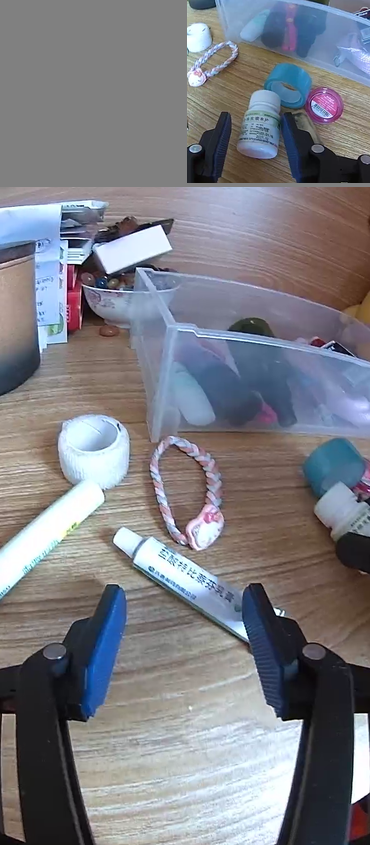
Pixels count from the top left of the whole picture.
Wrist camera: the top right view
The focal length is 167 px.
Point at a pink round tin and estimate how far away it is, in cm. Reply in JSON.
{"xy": [324, 105], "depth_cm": 13.3}
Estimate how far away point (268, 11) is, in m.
0.15
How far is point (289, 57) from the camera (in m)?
0.19
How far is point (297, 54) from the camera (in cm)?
17.9
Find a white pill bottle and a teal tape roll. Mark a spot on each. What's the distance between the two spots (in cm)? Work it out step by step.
White pill bottle: at (260, 126), depth ~ 11.1 cm
Teal tape roll: at (287, 86), depth ~ 13.4 cm
Difference across the image ~ 3.4 cm
Depth difference = 13.4 - 11.1 = 2.3 cm
Straight-line distance = sqrt(difference across the image**2 + depth difference**2) = sqrt(3.4**2 + 2.3**2) = 4.1 cm
